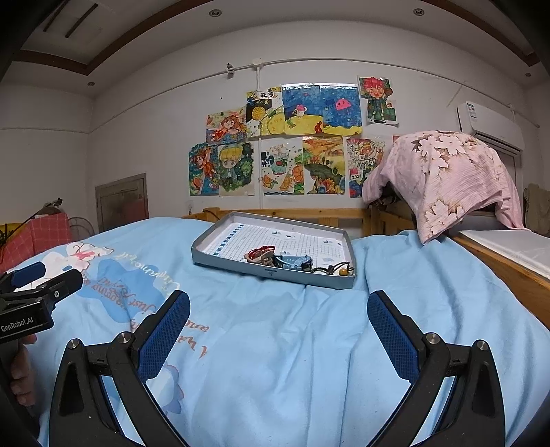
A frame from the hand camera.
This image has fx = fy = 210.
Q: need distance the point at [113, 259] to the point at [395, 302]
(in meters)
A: Approx. 0.531 metres
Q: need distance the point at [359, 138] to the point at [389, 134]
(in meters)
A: Approx. 0.214 metres
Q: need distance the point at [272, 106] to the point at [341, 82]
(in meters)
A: Approx. 0.494 metres
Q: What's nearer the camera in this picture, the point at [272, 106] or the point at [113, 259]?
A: The point at [113, 259]
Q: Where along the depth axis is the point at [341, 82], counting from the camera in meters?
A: Approx. 1.087 metres
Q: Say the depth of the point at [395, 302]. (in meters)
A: Approx. 0.259 metres
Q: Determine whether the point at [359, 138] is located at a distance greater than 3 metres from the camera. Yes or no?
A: No
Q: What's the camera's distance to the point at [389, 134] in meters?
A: Approx. 1.101 metres
